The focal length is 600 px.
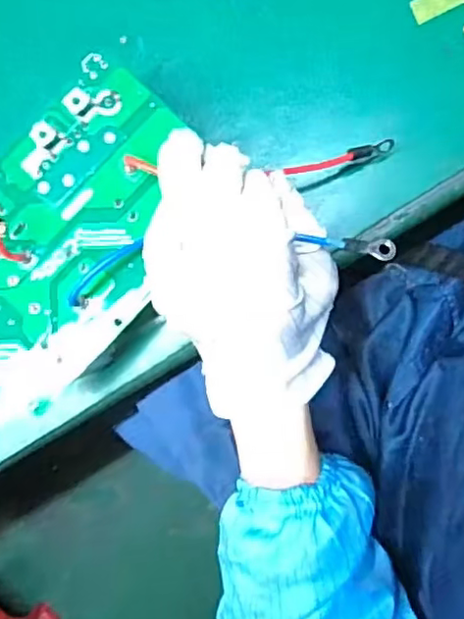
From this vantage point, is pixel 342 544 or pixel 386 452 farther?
pixel 386 452

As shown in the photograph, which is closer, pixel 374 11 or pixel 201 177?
pixel 201 177

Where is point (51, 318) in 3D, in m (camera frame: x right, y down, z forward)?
(-0.090, 0.003, 0.316)

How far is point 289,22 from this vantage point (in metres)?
0.361

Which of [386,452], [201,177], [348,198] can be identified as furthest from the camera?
[386,452]

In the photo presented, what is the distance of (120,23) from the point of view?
0.361 meters

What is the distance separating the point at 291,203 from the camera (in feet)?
0.989

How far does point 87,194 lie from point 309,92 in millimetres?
150

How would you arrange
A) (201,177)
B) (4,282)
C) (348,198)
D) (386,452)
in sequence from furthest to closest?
(386,452) → (348,198) → (4,282) → (201,177)

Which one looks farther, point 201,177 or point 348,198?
point 348,198

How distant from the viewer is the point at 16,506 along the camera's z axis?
112.3 cm

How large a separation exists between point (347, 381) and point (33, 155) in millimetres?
272

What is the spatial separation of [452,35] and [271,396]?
9.63 inches

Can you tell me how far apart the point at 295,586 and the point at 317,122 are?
26.8 centimetres

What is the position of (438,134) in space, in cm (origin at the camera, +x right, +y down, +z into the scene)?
(12.6, -10.7, 34.9)

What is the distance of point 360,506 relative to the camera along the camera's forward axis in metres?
0.359

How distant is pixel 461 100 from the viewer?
348mm

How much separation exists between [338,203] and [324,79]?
8.0cm

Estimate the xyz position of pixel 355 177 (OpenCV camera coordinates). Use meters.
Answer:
(0.075, -0.081, 0.354)

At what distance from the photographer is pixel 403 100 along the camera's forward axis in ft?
1.160

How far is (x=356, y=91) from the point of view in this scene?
35.8 centimetres

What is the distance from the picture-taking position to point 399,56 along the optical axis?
353 mm

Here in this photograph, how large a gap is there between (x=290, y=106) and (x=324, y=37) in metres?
0.049
